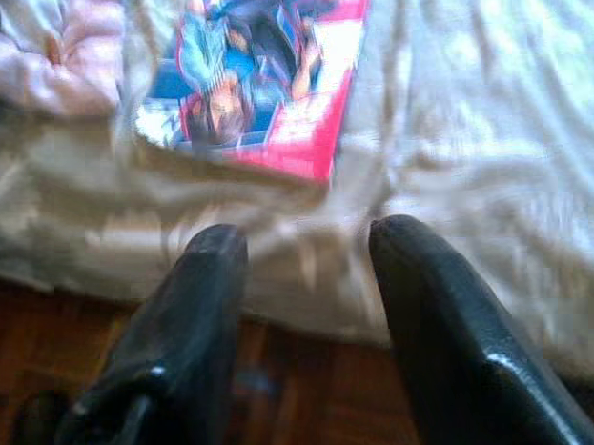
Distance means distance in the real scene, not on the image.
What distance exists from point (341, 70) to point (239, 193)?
0.432 feet

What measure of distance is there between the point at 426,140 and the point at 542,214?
10.6 cm

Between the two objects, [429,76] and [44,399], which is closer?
[429,76]

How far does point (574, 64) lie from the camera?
1.110 feet

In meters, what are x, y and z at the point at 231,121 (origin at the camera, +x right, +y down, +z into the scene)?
(-0.051, -0.078, 0.293)

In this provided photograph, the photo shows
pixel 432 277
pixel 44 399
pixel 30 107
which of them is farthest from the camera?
pixel 44 399

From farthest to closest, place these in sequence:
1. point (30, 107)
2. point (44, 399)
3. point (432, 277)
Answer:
1. point (44, 399)
2. point (30, 107)
3. point (432, 277)

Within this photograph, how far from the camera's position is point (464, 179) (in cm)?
29.8

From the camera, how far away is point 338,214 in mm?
291

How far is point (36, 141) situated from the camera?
11.59 inches

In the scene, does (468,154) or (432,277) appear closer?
(432,277)

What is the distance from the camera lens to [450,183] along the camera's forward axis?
297 mm

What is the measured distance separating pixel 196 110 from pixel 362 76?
140 mm

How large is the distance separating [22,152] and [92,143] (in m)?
0.06

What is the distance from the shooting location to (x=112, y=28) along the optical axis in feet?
0.98

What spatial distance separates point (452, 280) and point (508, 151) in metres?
0.29

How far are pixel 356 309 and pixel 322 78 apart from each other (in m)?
0.20

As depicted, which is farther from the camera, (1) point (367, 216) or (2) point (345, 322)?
(2) point (345, 322)

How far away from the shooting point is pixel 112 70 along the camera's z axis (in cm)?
28.5

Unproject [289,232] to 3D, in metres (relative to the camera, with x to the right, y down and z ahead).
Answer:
(-0.006, 0.007, 0.293)

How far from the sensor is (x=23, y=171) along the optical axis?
300 millimetres

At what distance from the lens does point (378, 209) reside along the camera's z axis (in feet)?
0.97

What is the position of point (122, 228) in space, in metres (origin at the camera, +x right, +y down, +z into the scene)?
(-0.142, 0.005, 0.310)
